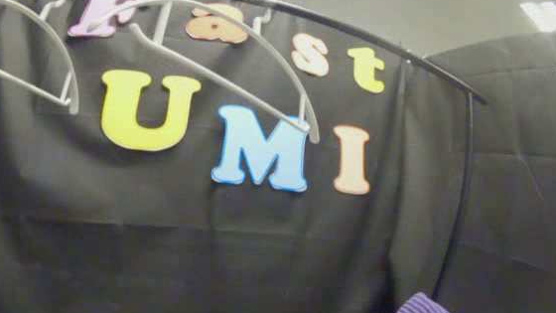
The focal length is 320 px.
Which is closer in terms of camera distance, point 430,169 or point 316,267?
point 316,267

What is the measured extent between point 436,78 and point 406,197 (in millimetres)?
791

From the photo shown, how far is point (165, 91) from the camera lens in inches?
37.89

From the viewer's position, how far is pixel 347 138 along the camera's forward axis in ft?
3.853

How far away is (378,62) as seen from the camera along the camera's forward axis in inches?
54.82

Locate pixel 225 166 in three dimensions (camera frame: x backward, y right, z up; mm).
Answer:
(-976, -160, -34)

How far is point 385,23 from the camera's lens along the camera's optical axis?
2.383 m

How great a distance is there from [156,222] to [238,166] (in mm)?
322

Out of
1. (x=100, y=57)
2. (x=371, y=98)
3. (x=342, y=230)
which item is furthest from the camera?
(x=371, y=98)

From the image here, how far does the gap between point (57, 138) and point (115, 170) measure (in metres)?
0.224

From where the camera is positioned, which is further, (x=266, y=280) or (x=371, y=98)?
(x=371, y=98)

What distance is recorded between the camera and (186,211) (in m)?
0.891

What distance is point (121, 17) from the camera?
966 mm

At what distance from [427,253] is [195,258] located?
3.049ft

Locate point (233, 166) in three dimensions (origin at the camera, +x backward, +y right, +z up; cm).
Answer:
(-98.6, -13.7, -3.5)

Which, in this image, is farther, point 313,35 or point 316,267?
point 313,35

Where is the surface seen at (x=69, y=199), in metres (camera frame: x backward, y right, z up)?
(-0.767, -0.594, -0.114)

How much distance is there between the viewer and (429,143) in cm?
133.2

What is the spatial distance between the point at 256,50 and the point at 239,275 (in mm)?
910

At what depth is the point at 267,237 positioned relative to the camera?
0.953 meters

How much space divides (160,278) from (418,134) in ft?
4.007

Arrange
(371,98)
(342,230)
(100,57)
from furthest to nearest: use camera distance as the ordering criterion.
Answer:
(371,98)
(342,230)
(100,57)

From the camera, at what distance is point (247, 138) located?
3.384 feet
